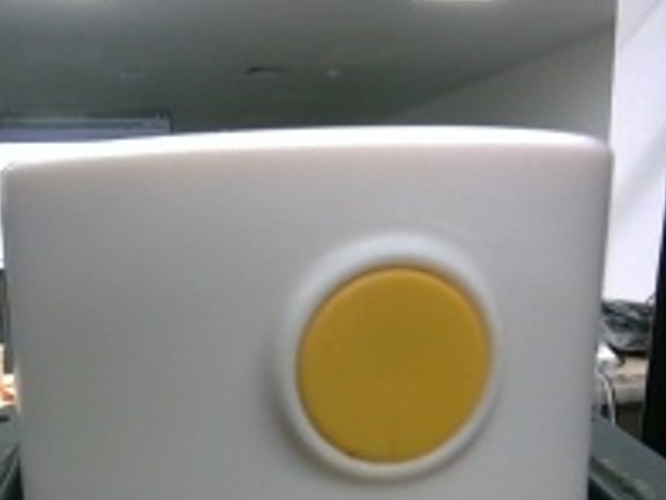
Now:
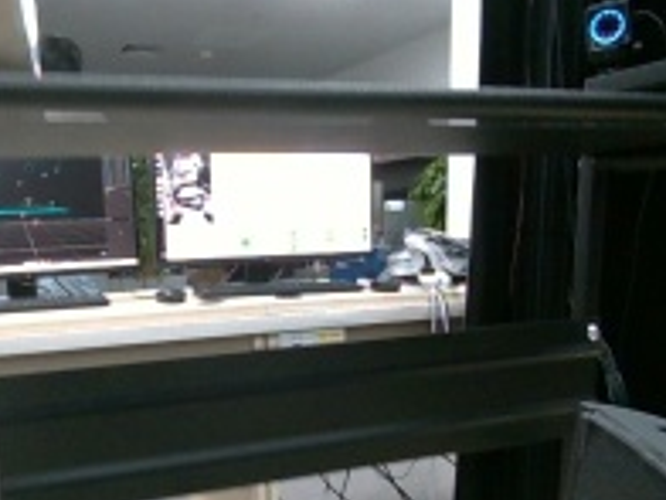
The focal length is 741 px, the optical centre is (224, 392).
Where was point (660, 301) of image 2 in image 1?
out of view
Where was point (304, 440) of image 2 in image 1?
out of view
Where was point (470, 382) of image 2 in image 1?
out of view
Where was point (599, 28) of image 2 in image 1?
out of view
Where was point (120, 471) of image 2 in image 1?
out of view
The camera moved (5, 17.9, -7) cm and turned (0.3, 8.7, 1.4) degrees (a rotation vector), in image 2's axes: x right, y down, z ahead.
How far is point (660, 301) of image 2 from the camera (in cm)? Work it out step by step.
Match in image 1: out of view, so can't triangulate
Depth ≈ 124.2 cm
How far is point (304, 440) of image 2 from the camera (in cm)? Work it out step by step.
Match in image 1: out of view, so can't triangulate
Depth ≈ 30.8 cm
